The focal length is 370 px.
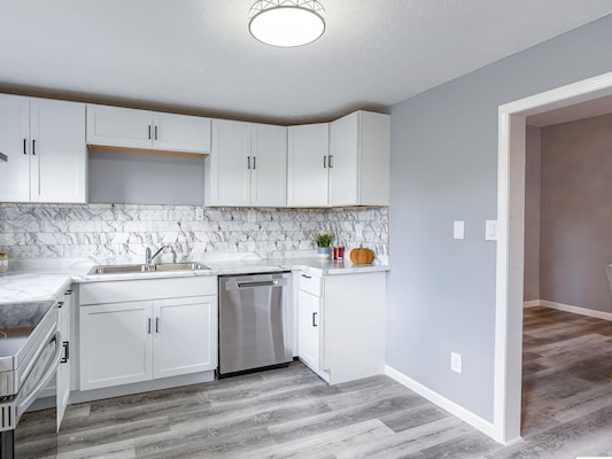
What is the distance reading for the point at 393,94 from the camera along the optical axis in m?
2.93

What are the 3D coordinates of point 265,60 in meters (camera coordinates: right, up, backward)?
(-0.25, 1.03, -2.27)

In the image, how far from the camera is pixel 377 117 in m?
3.15

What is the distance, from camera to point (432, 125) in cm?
278

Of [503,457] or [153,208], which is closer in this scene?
[503,457]

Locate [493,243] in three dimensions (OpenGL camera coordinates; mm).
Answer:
(1138, -88, -2323)

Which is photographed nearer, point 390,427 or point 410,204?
point 390,427

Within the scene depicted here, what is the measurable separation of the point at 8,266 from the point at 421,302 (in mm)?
3179

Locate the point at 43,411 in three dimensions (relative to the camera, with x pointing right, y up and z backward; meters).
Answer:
(-1.01, -0.70, -1.39)

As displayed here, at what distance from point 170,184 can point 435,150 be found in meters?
2.25

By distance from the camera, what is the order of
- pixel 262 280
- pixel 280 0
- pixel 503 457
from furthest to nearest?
pixel 262 280
pixel 503 457
pixel 280 0

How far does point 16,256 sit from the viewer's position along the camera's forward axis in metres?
2.83

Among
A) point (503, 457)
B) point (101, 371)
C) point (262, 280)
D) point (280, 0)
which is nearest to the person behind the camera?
point (280, 0)

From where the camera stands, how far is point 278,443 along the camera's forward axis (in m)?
2.18

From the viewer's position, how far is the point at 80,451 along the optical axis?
2036 mm

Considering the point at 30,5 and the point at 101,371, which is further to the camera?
the point at 101,371

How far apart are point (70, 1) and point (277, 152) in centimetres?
201

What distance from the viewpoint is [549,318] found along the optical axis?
4989mm

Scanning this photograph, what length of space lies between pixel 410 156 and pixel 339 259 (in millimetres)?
1183

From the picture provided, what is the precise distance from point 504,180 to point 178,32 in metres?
1.99

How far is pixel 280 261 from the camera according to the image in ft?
11.8

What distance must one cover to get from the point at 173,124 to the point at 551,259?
5.39m

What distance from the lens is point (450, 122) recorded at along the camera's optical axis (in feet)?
8.64
